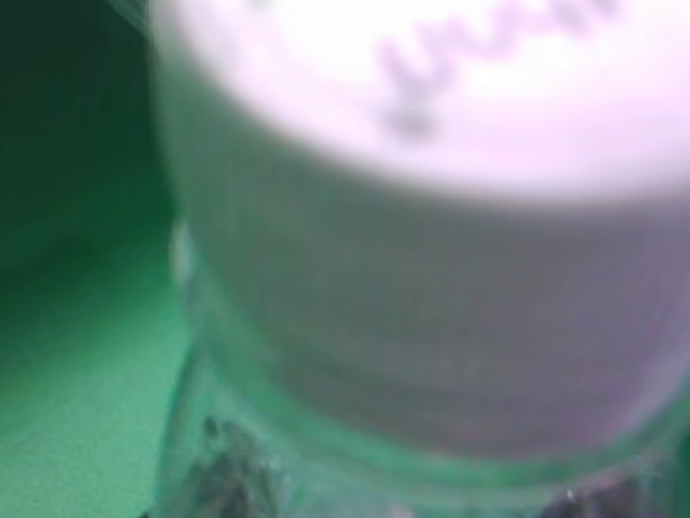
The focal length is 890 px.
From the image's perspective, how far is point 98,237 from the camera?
457 millimetres

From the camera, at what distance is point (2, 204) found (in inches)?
18.86

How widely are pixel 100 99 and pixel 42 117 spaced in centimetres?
3.4

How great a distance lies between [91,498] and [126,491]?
0.013 metres

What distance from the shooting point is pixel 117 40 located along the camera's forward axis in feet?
1.886

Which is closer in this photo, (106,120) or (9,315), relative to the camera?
(9,315)

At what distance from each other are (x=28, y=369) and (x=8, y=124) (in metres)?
0.181

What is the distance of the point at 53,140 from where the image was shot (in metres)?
0.511

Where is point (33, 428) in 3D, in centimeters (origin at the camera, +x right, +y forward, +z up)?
(-12.9, 38.3, -7.0)

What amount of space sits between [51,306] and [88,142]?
0.119 meters

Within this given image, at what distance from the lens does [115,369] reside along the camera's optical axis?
399mm

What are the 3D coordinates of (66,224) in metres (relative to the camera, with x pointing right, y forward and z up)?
(-0.142, 0.465, 0.018)

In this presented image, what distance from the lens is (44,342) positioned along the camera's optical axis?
41.4 cm

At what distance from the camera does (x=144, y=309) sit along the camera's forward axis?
421 millimetres

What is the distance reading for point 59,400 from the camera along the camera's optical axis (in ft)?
1.285

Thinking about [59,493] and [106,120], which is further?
[106,120]

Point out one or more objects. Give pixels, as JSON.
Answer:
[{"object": "bottle cap", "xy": [500, 117]}]
